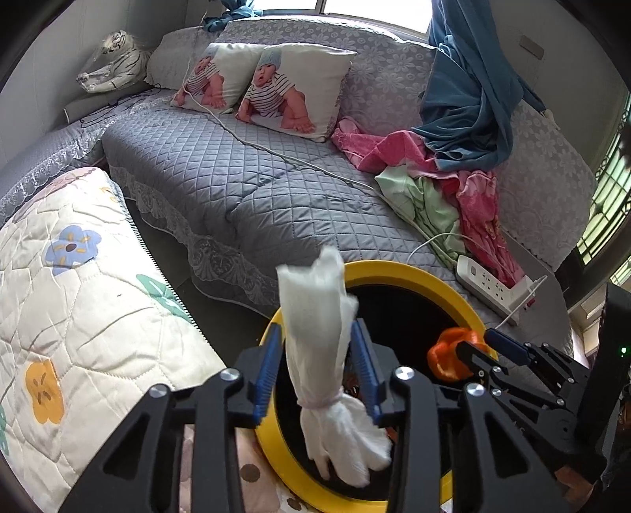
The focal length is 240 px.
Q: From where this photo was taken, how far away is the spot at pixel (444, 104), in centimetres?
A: 50.0 cm
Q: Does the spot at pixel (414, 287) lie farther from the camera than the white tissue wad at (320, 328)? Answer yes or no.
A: Yes
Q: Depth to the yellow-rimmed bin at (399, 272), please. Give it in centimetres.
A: 26.4 cm
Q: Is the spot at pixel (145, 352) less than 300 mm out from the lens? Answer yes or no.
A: Yes
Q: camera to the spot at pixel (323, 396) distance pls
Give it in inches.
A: 4.6 in
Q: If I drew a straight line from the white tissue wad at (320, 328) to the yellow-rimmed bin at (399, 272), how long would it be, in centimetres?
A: 17.9 cm
